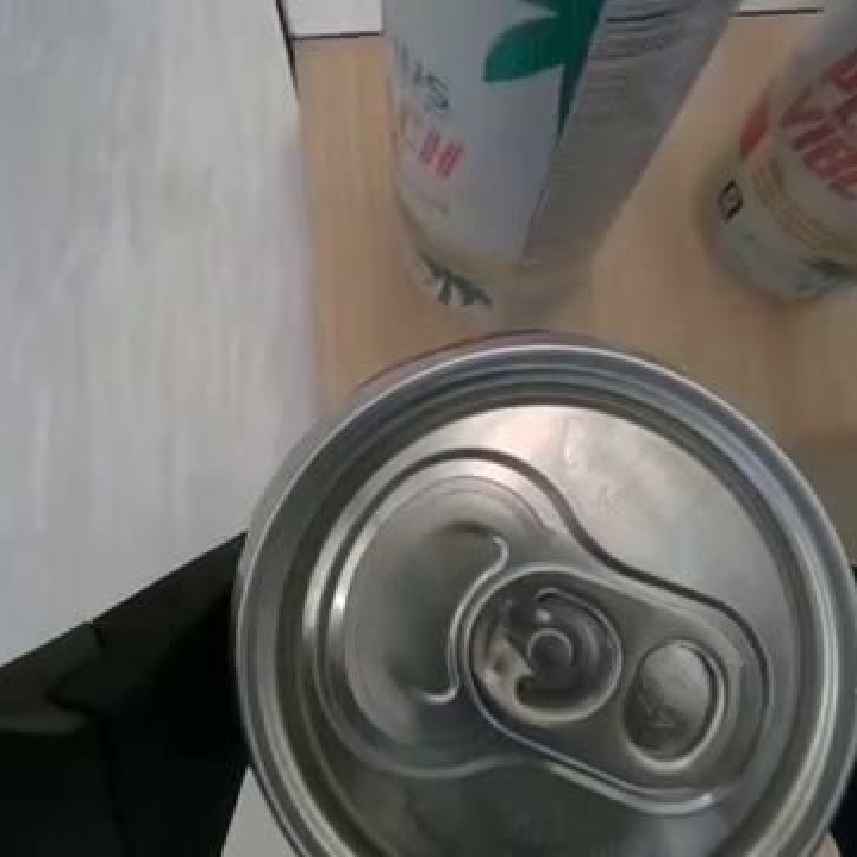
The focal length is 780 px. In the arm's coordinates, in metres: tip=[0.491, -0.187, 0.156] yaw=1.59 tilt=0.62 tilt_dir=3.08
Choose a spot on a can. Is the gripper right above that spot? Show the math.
Can: at (548, 624)
Where the gripper would land: (526, 563)
Gap right in the picture ≈ -0.003 m
Gap up in the picture ≈ -0.009 m
Picture right, in the arm's axes = (cos(yaw), sin(yaw)) = (cos(1.59), sin(1.59)) = (-0.019, 1.000)
Picture up, in the arm's axes = (-sin(yaw), cos(yaw)) = (-1.000, -0.019)
Move = gap right × picture right + gap up × picture up = -0.003 × (-0.019, 1.000) + (-0.009) × (-1.000, -0.019) = (0.009, -0.003) m
Goal = tip + move = (0.491, -0.187) + (0.009, -0.003) = (0.500, -0.190) m
Distance to move = √(0.009² + (-0.003)²) = 0.009 m
Lined up (within 0.02 m)? 0.009 < 0.02, so yes
